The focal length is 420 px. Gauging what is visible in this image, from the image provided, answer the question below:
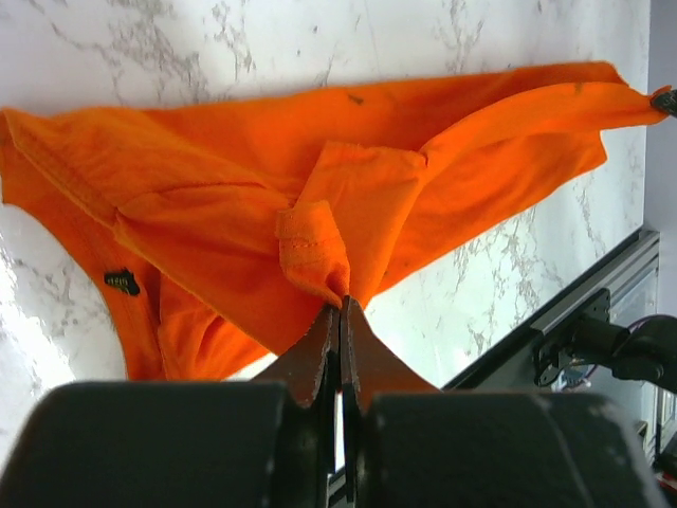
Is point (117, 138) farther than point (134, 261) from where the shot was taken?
No

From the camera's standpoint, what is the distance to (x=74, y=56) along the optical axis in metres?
0.22

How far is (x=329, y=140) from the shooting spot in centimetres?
30.3

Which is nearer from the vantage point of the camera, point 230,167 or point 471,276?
point 230,167

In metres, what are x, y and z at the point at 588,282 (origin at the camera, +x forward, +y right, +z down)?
(0.622, 0.369, 0.040)

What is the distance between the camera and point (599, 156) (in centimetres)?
54.4

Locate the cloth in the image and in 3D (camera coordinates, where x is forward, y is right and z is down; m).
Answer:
(317, 228), at (0.147, -0.009, -0.010)

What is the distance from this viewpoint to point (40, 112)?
0.22 metres

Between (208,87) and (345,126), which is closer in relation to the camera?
(208,87)

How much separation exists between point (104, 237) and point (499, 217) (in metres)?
0.38

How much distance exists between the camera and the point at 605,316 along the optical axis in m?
0.66

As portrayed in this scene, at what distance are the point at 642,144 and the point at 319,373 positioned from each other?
0.77 m

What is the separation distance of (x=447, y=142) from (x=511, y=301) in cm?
26.0

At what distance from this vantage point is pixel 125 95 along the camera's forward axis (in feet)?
0.79

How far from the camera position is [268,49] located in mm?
283

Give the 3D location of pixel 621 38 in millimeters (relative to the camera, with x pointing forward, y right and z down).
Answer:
(554, 374, -293)

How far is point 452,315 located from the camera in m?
0.45

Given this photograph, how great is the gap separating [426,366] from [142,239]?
0.33 metres
